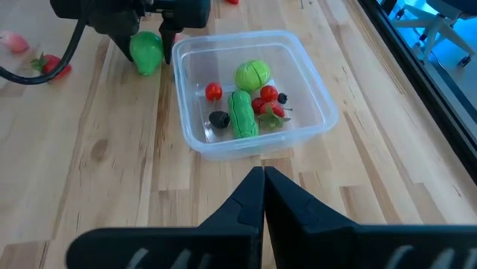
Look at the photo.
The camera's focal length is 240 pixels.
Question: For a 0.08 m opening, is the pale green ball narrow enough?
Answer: Yes

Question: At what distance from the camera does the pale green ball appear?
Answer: 0.332 m

